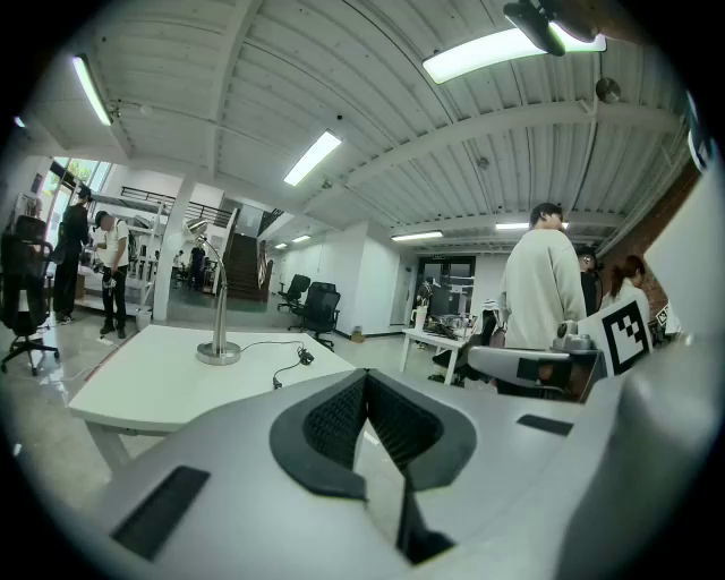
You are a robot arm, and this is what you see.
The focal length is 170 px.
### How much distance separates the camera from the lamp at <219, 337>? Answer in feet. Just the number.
1.4

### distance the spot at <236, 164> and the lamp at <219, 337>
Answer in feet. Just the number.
11.0

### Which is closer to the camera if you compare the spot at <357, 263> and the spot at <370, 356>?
spot at <370, 356>

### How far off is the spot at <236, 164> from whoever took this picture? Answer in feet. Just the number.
7.1

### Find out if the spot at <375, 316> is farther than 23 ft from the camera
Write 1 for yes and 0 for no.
0

